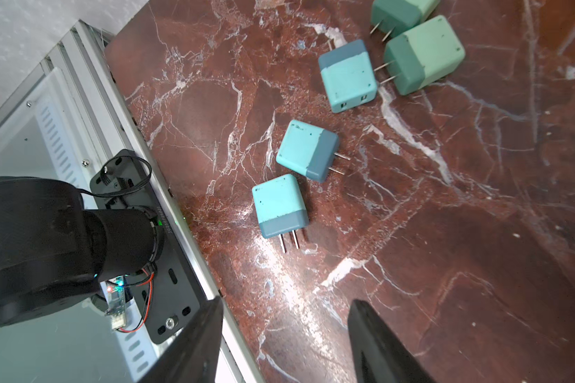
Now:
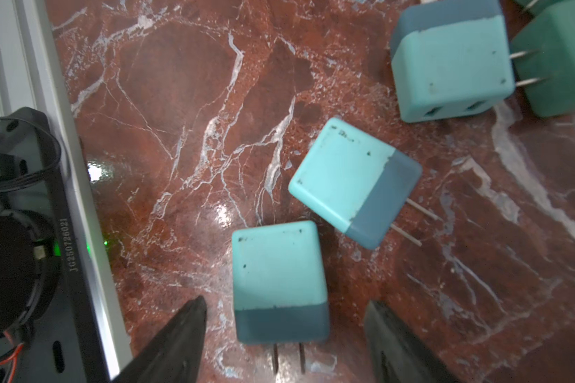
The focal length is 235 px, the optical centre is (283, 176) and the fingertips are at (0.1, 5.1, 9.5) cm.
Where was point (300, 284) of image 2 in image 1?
[288, 203]
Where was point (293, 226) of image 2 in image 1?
[280, 178]
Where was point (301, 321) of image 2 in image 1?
[291, 219]
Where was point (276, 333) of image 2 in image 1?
[280, 227]
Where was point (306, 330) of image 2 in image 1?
[294, 223]
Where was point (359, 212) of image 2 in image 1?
[310, 163]
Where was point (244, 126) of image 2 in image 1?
[249, 133]
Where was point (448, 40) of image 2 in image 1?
[341, 69]
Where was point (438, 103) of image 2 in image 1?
[342, 102]
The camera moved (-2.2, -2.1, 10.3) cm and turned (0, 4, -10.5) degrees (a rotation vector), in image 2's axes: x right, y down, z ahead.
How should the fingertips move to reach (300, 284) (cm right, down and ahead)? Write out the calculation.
Same point in image 1: (288, 203)
Lens distortion: small
Without the rotation = (288, 203) rotated by (0, -4, 10.5) degrees = (267, 202)
Parallax in y = 202 - 284 = -82 px
Pixels from centre = 202 - 176 = 26 px
Depth = (focal length × move down - pixels from centre × move ahead) / parallax = (235 × (-2.1) - 26 × 10.3) / (-82) = (-493.5 - 267.8) / (-82) = -761.3 / (-82) = 9.3 cm
Right of the camera ≈ 0.7 cm
Down from the camera ≈ 4.0 cm
From the fingertips = (right, down, depth) - fingertips = (0.7, 4.0, 9.3) - (0.1, 5.1, 9.5) = (0.6, -1.1, -0.2) cm
If I closed now, would that point be between the fingertips? maybe
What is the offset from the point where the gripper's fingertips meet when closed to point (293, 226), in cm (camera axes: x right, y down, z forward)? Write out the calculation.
Same point in image 1: (280, 178)
Lens distortion: small
Without the rotation = (280, 178) rotated by (0, -4, 10.5) degrees = (263, 176)
Parallax in y = 176 - 226 = -50 px
Pixels from centre = 176 - 176 = 0 px
Depth = (focal length × move down - pixels from centre × move ahead) / parallax = (235 × (-2.1) - 0 × 10.3) / (-50) = (-493.5 - 0) / (-50) = -493.5 / (-50) = 9.9 cm
Right of the camera = (x - centre x) × depth / focal length = (293 - 283) × 9.9 / 235 = 0.4 cm
Down from the camera = (y - centre y) × depth / focal length = (226 - 176) × 9.9 / 235 = 2.1 cm
From the fingertips = (right, down, depth) - fingertips = (0.4, 2.1, 9.9) - (0.1, 5.1, 9.5) = (0.3, -3.0, 0.4) cm
If I closed now, would that point be between the fingertips? no
